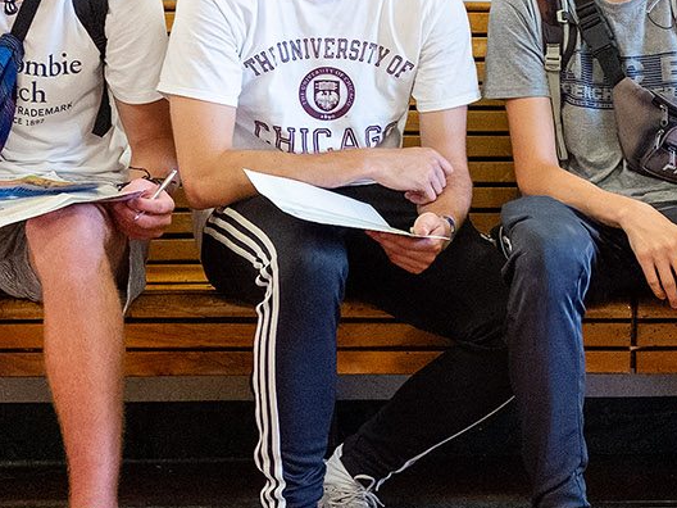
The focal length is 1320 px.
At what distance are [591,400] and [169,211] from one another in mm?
1323

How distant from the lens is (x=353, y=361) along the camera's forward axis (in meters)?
2.54

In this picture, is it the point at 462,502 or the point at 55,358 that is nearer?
the point at 55,358

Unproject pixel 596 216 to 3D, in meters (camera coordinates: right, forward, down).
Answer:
(0.47, 2.39, -0.07)

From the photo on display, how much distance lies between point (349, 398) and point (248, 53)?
3.56 feet

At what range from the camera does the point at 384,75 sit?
99.3 inches

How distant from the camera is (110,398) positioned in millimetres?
2294

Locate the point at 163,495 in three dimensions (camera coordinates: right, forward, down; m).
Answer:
(-0.39, 3.03, 0.54)

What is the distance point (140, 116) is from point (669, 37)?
3.42ft

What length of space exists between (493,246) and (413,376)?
305 millimetres

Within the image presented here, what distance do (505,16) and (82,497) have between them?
1.19 meters

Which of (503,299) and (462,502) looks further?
(462,502)

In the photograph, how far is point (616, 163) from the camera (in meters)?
2.55

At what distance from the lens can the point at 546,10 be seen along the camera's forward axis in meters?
2.57

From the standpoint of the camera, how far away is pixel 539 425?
2.19m

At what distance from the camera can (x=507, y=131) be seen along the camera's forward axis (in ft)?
10.3

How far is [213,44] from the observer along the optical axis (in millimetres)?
2417

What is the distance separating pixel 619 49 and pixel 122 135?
1.00 m

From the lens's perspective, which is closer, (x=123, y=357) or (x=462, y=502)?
(x=123, y=357)

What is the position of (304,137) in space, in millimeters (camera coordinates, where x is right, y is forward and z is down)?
(-63, 2507, -221)

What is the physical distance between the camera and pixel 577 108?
257 centimetres
